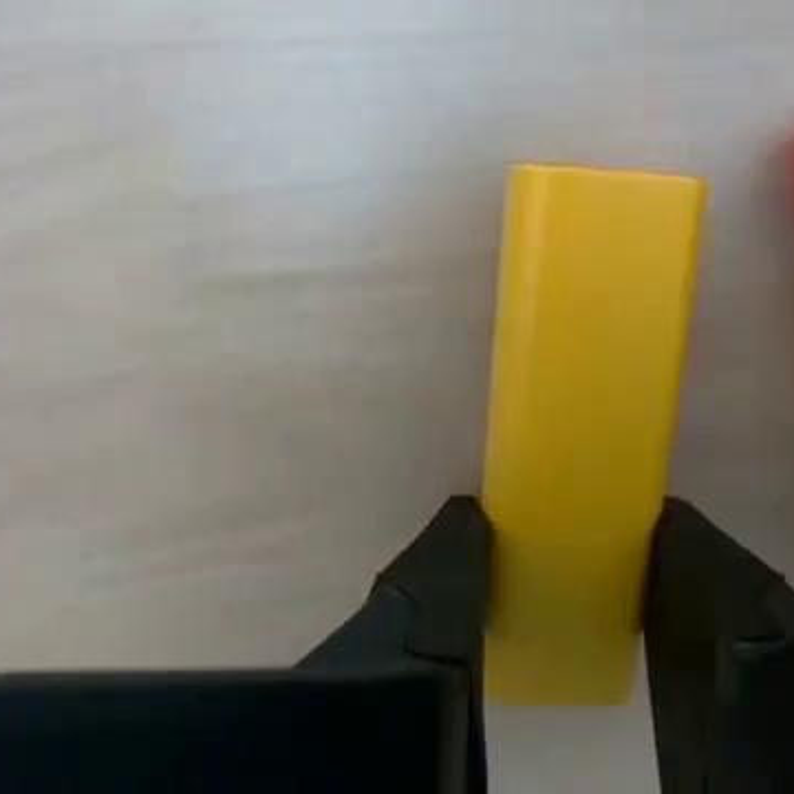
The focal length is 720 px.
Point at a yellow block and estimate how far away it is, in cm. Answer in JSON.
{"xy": [596, 274], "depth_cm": 8.8}
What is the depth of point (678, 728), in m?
0.083
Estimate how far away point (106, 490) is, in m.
0.121
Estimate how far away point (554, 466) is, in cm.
9.3
